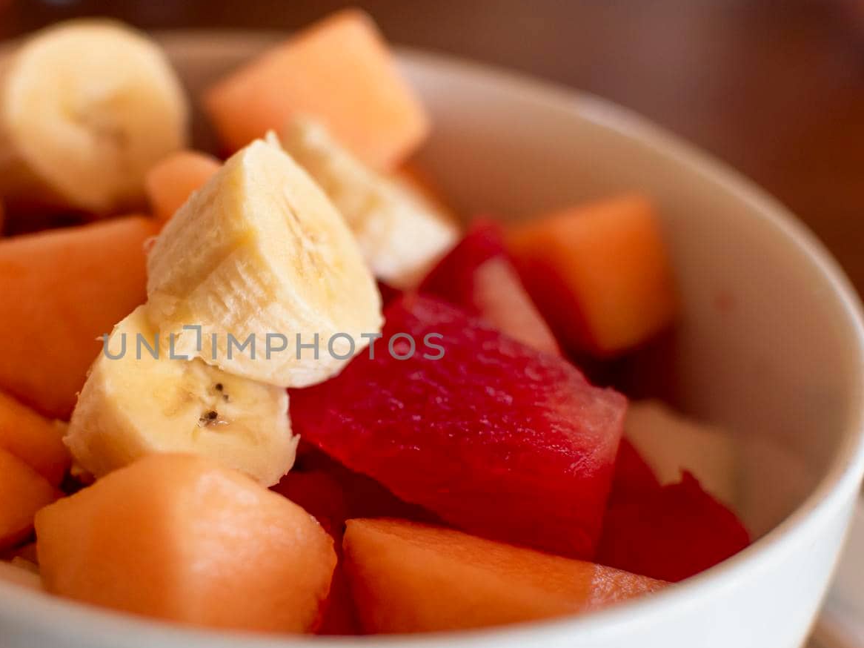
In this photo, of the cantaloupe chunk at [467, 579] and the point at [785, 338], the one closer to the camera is the cantaloupe chunk at [467, 579].
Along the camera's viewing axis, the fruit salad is 20 centimetres out.
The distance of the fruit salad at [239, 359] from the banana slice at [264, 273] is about 1 centimetre.
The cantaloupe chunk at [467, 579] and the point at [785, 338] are 8 centimetres apart.
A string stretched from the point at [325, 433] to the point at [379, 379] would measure 1 centimetre.
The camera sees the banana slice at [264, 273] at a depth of 20 centimetres.
